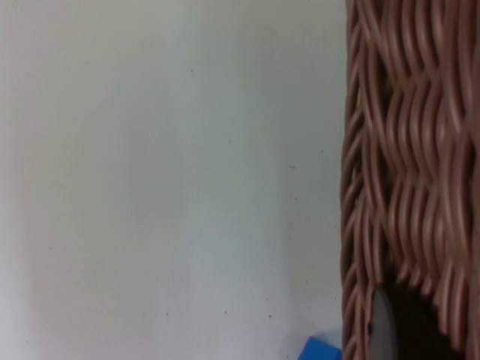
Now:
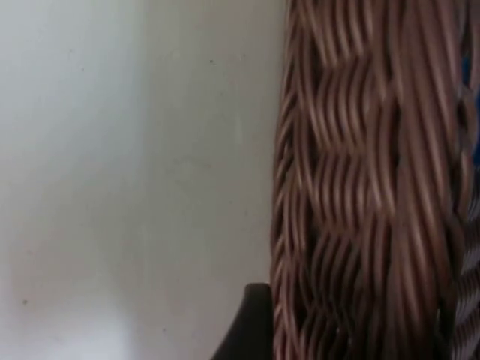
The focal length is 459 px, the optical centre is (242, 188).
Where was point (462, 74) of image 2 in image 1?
out of view
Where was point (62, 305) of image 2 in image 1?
[205, 84]
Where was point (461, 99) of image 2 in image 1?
out of view
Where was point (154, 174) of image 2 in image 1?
[247, 35]
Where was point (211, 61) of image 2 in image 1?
out of view
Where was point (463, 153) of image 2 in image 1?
out of view
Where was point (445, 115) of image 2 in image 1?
out of view
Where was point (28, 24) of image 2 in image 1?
out of view
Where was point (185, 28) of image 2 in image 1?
out of view
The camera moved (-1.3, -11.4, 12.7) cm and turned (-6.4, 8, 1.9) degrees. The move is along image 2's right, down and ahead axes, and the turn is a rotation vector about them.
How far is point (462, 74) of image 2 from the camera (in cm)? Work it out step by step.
Match in image 1: out of view, so can't triangulate
Estimated depth ≈ 9.3 cm
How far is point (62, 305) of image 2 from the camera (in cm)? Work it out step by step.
Match in image 1: (205, 84)
Lens distortion: small
With the camera's turn undone = (205, 84) rotated by (6.4, -8, -1.9) degrees = (132, 28)
Shift in y = 28 − 305 = -277 px
Pixels from centre = 28 − 188 = -160 px
Depth = (focal length × move down − pixels from centre × move ahead) / shift = (459 × (-11.4) − (-160) × 12.7) / (-277) = (-5232.6 − (-2032)) / (-277) = -3200.6 / (-277) = 11.6 cm
